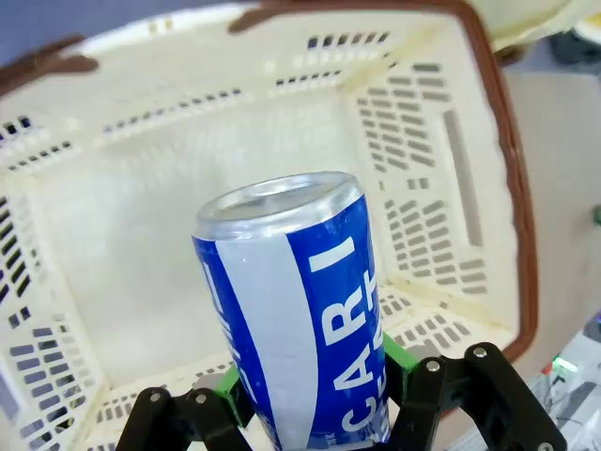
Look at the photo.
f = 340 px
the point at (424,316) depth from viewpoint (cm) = 29.7
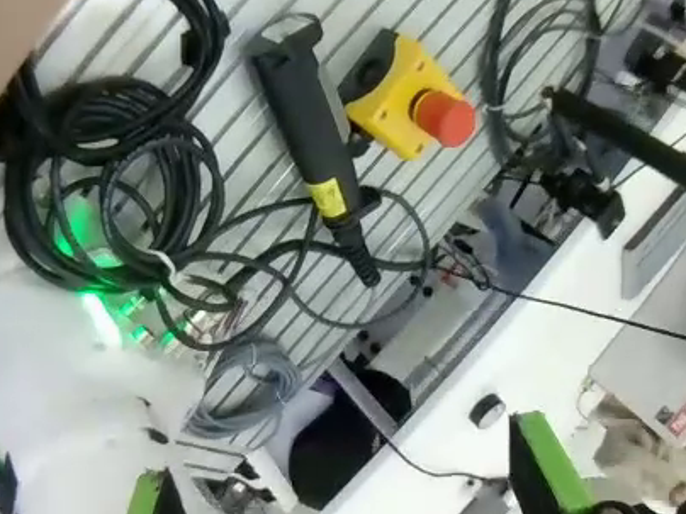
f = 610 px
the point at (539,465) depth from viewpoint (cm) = 11.3
